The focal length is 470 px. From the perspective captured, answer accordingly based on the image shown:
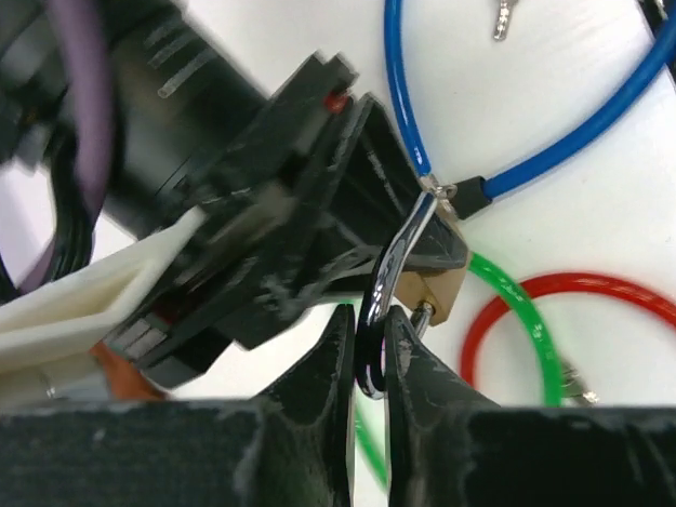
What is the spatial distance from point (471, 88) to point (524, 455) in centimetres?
29.0

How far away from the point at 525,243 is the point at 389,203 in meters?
0.158

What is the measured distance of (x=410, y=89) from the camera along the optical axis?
1.015 feet

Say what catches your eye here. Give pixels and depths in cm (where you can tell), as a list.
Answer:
- brass lock (429, 287): 18.4 cm
- blue cable (395, 79)

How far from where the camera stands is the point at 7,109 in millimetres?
112

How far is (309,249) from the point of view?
0.119m

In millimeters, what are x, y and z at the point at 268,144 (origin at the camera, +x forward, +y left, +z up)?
(109, 16, 25)

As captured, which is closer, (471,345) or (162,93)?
(162,93)

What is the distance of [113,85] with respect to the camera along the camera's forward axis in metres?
0.113

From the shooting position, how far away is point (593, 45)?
0.800 ft

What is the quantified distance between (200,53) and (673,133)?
239 mm

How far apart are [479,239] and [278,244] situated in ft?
0.750

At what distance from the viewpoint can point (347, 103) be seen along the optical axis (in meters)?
0.153

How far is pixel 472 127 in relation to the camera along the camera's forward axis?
0.956ft

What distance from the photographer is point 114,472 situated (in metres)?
0.033

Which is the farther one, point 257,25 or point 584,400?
point 257,25

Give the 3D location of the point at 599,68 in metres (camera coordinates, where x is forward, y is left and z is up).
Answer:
(0.244, -0.144, 0.102)

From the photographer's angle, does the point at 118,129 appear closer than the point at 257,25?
Yes
